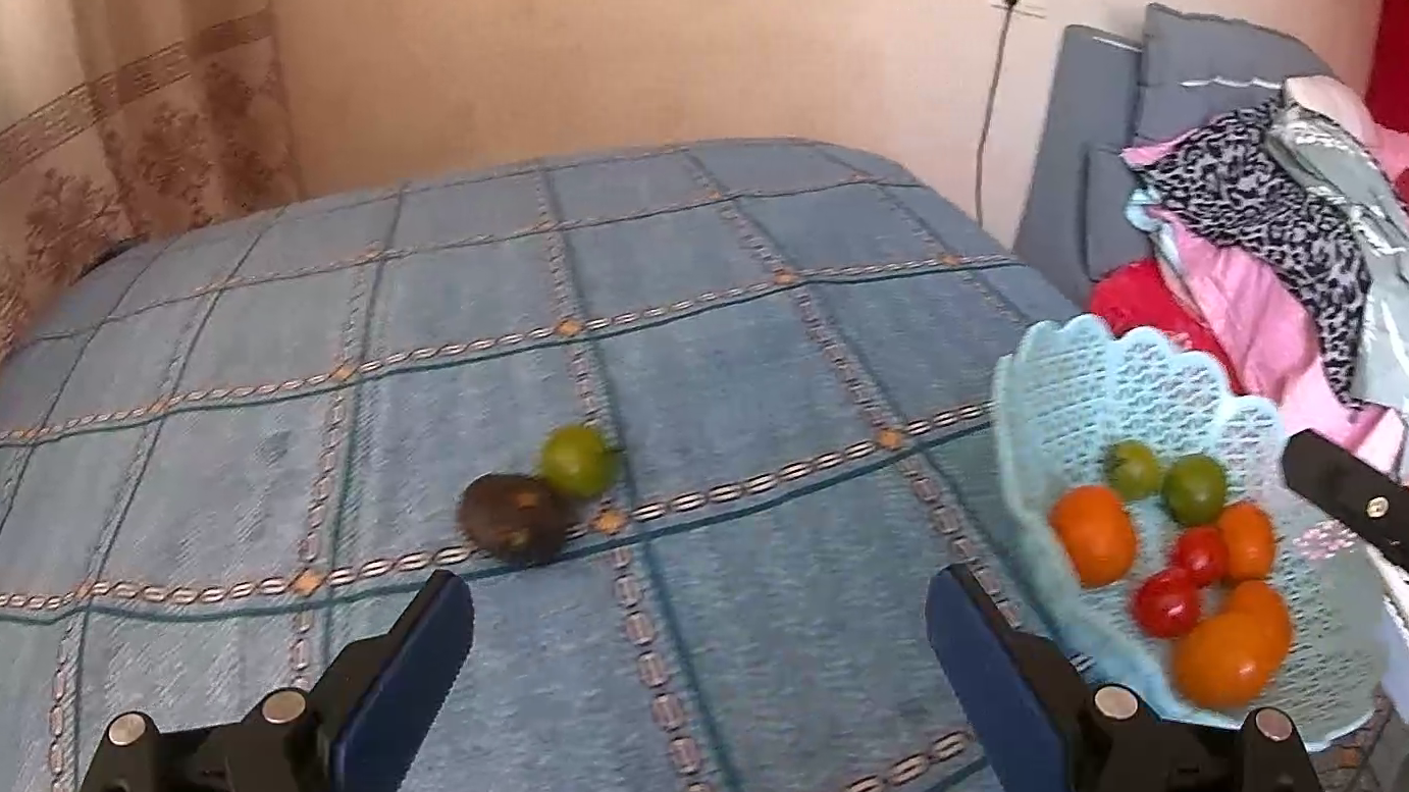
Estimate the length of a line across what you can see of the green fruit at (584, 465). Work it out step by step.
Physical span ≈ 3.1 cm
Edges: (548, 436), (610, 486)
Span in the image = sqrt((610 - 548)^2 + (486 - 436)^2) = 80 px
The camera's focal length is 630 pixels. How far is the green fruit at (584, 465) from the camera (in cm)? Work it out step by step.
Depth = focal length * physical span / span in the image = 630 * 3.1 / 80 = 24.4 cm
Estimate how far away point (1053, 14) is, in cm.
112.7
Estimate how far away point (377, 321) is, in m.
0.326
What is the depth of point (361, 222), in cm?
42.7
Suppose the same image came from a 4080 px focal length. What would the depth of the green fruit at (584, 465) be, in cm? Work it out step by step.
Depth = focal length * physical span / span in the image = 4080 * 3.1 / 80 = 158.1 cm
